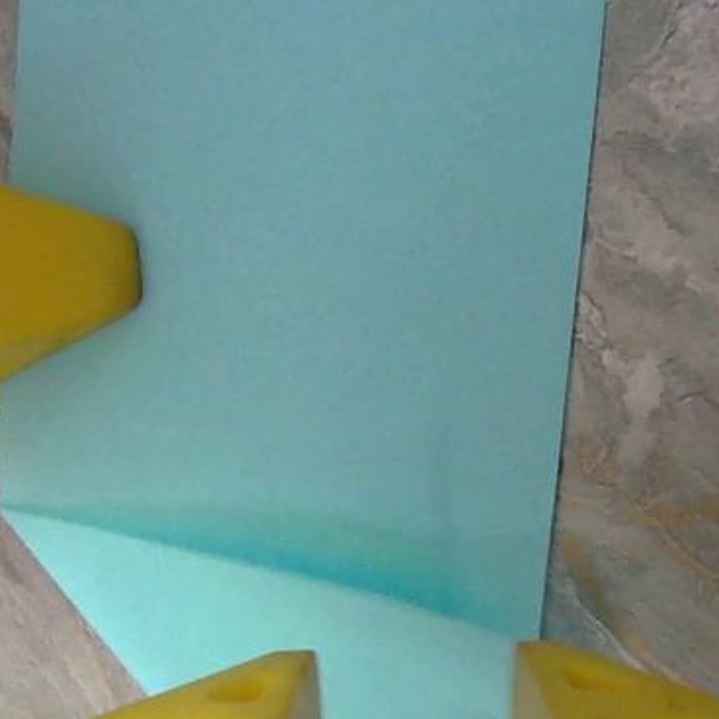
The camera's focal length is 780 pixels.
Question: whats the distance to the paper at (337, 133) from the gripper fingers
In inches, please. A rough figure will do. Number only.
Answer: 4

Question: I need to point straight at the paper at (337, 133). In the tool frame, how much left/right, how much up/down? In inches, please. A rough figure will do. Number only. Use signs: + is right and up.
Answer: -1, 2

